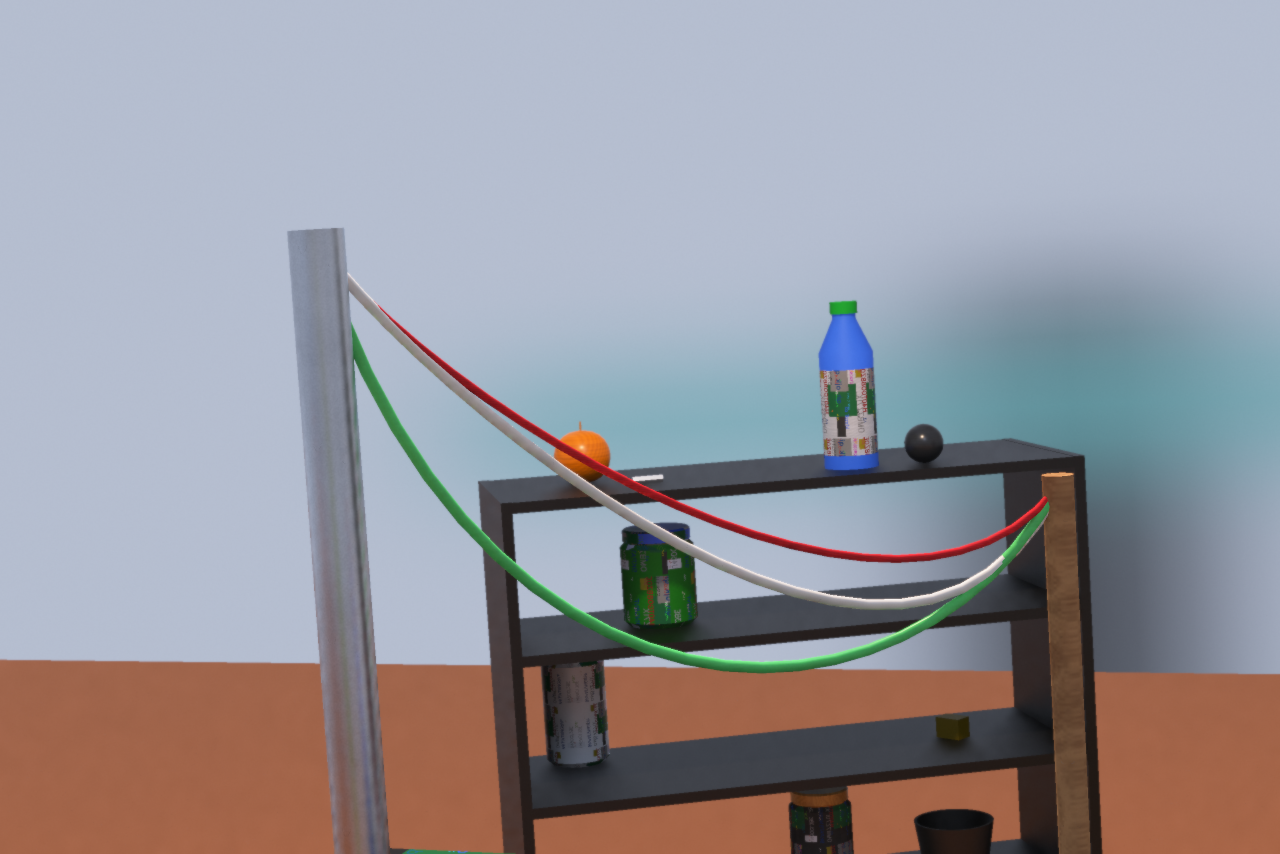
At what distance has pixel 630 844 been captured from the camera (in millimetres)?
3892

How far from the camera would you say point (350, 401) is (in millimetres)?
732

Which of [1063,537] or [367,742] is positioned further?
[1063,537]

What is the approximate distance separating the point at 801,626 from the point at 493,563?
1.121ft

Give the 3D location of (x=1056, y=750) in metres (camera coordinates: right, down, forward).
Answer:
(0.166, 0.129, 0.860)

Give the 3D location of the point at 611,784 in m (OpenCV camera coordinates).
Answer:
(-0.031, 0.388, 2.343)

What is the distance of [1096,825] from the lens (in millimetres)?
2373

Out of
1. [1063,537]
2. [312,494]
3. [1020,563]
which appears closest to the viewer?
[312,494]

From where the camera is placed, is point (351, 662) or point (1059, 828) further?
point (1059, 828)

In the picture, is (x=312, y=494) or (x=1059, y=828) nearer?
(x=312, y=494)

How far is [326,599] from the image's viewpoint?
73.4 centimetres

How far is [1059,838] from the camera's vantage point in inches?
34.01

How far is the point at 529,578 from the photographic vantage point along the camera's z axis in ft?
2.516

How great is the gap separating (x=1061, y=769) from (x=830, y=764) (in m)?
1.531

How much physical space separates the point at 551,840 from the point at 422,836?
258mm

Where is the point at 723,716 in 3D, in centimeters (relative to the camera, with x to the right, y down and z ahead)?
(18.9, 65.4, 487.9)

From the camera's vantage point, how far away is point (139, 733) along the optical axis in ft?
16.682

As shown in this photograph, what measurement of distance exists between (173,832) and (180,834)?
25mm

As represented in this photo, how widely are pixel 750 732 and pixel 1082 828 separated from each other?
12.733ft

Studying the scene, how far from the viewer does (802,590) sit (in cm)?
81.0

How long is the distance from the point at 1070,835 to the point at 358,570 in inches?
12.44

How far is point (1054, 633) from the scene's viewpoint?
0.854 metres

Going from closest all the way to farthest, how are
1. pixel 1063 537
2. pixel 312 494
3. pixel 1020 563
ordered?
pixel 312 494
pixel 1063 537
pixel 1020 563
